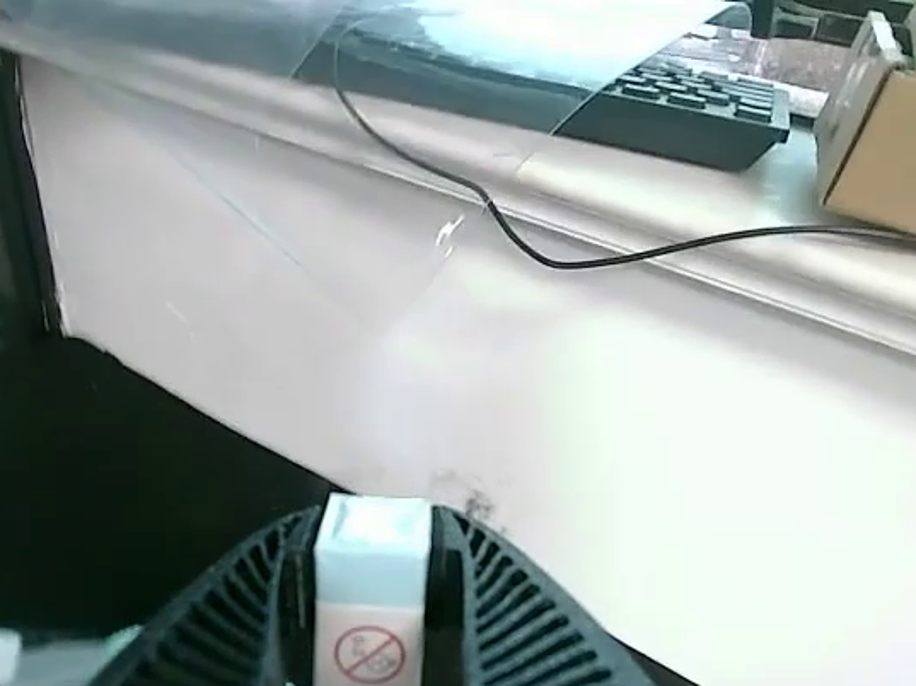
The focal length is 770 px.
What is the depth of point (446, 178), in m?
0.359
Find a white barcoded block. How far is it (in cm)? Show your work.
Pixel: (371, 685)
Edges: (314, 657), (422, 661)
Apparent span = √((422 - 314)² + (661 - 657)²) = 108 px
Actual span ≈ 1.7 cm
Distance from the camera = focal length · actual span / apparent span = 770 · 1.7 / 108 = 12.1 cm
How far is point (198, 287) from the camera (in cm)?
55.8
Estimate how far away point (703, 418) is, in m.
0.368
